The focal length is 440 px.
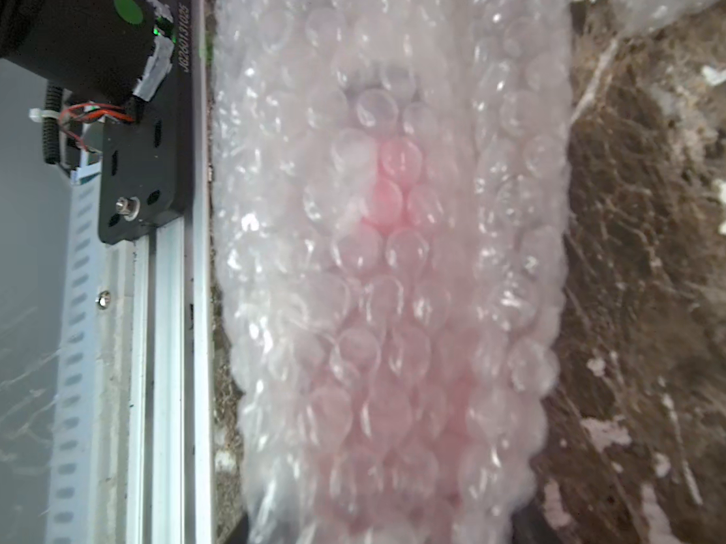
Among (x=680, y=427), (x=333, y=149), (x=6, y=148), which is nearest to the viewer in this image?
(x=333, y=149)

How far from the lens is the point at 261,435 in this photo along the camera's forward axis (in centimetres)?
8.0

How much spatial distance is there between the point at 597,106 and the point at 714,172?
1.43 inches

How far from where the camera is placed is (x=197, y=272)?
22.1 centimetres

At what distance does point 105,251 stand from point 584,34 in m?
0.264

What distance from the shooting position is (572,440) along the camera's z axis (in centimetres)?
11.7

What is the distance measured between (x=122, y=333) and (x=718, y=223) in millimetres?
259

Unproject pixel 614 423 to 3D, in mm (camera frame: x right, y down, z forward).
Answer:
(67, 37, 112)

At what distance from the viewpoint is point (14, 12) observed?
0.659ft

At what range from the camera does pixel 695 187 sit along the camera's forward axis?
0.111m

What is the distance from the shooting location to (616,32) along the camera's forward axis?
128mm

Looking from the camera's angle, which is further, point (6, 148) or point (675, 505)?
point (6, 148)

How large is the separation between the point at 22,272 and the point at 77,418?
0.431 ft

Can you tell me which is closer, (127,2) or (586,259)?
(586,259)

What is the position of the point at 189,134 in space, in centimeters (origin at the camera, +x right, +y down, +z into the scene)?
(-9.3, -7.0, 24.2)

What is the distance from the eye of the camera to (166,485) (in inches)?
8.14

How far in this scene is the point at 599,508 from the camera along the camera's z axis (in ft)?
0.366

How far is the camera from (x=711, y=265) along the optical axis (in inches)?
4.18

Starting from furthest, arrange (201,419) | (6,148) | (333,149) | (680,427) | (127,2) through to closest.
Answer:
1. (6,148)
2. (127,2)
3. (201,419)
4. (680,427)
5. (333,149)

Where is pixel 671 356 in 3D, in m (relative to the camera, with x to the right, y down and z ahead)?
(0.079, 0.020, 0.108)

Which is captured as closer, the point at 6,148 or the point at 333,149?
the point at 333,149

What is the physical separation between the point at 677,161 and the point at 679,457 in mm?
72

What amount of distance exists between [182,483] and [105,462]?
56mm
